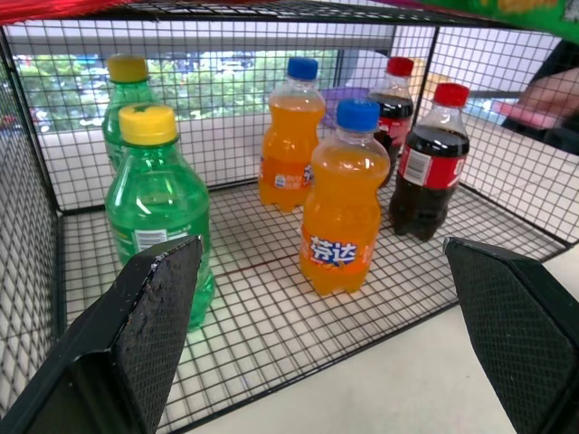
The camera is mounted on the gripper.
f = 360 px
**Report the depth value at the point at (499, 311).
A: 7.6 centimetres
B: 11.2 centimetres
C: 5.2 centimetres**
A

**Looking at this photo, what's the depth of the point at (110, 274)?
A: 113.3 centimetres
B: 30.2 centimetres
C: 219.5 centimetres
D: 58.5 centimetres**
B

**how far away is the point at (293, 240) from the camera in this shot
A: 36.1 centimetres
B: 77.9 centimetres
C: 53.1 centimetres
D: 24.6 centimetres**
A

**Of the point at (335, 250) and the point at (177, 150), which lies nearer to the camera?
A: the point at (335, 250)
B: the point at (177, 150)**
B

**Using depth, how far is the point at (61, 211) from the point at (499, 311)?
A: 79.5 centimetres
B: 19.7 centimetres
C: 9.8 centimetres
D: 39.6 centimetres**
D

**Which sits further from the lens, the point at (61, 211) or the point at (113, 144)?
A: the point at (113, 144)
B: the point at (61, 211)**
B

